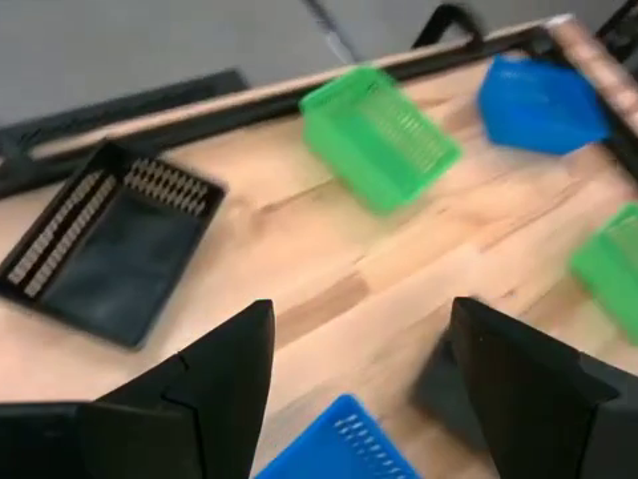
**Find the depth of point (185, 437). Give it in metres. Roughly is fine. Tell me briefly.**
The depth is 0.06 metres.

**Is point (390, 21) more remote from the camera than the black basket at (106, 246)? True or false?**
True.

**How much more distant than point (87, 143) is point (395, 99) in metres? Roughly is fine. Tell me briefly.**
0.09 metres more distance.

